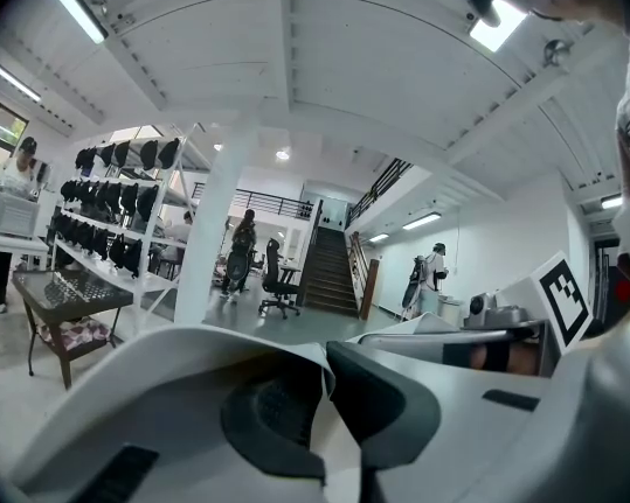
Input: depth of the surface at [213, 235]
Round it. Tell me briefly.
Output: Approximately 1.6 m.
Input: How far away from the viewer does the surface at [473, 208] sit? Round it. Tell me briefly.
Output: Estimated at 2.4 m.
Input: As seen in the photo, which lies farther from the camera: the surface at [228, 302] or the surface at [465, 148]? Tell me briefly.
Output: The surface at [228, 302] is more distant.
